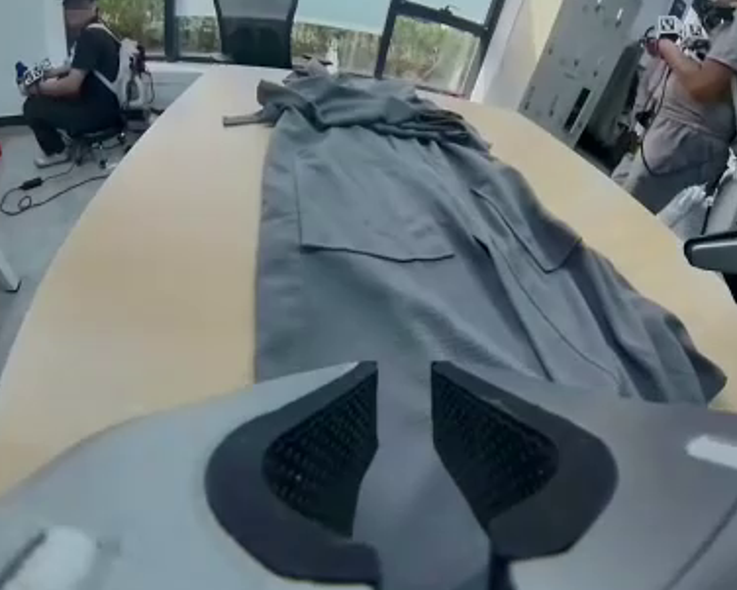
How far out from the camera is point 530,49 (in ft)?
4.649

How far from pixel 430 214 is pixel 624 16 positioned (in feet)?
9.030

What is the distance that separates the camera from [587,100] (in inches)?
66.28

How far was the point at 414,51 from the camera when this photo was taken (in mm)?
1867

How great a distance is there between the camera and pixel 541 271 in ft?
0.980

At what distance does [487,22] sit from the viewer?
5.445ft

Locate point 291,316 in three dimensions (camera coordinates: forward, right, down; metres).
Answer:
(0.211, -0.054, 0.016)

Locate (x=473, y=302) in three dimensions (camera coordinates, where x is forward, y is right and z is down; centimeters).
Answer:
(25.7, 9.3, 0.9)

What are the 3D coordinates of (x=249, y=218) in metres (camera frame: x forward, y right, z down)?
(0.271, -0.116, -0.070)

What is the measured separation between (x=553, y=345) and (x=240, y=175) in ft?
1.217

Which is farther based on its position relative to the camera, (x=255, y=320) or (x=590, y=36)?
(x=590, y=36)

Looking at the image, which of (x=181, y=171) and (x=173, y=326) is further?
(x=181, y=171)

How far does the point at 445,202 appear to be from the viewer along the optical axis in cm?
32.8

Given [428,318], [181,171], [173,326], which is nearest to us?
[173,326]

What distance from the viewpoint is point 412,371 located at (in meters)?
0.204

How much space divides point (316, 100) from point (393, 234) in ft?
1.003

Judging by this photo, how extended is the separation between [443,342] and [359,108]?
1.328 feet

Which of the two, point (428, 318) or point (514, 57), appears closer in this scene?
point (428, 318)

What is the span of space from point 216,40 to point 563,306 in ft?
8.729

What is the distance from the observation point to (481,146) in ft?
1.389

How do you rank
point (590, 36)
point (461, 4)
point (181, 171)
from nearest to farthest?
point (181, 171), point (590, 36), point (461, 4)

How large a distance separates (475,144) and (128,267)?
0.492 m

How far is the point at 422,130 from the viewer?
0.452 metres
